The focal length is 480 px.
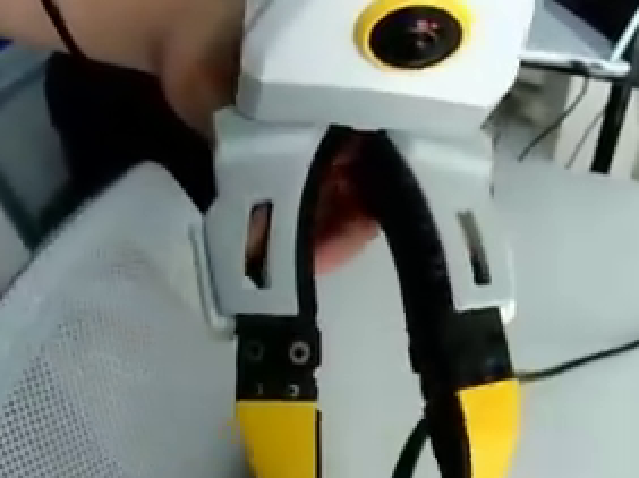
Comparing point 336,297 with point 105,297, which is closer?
point 105,297

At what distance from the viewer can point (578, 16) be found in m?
0.525

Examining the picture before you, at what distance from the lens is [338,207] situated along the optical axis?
0.177 metres

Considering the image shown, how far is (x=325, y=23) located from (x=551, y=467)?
28.4 cm

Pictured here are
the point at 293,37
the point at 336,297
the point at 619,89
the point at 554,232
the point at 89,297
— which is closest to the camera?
the point at 293,37

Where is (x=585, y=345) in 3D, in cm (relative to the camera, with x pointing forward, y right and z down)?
(32.9, 20.9, 7.5)

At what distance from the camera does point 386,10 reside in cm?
10.0

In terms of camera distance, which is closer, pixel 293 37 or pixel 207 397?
pixel 293 37

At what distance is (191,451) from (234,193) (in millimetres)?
198

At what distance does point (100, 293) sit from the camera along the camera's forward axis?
24.7cm

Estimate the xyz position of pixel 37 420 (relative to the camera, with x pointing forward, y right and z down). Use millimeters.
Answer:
(192, -140, 77)

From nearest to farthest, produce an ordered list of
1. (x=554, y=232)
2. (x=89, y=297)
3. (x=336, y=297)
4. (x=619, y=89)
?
(x=89, y=297) < (x=336, y=297) < (x=554, y=232) < (x=619, y=89)

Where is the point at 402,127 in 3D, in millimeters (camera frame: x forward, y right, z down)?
(142, 24, -35)

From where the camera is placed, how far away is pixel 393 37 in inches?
4.17

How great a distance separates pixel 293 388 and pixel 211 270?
3.9 cm

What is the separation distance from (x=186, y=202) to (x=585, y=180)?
462 mm

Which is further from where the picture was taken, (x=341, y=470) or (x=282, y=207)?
(x=341, y=470)

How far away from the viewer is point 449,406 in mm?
126

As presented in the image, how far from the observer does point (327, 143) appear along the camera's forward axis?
0.491ft

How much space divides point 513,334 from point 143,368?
10.46 inches

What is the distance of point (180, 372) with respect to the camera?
0.920ft

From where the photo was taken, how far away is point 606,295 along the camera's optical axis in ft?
1.216

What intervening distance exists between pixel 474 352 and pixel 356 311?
0.245 m
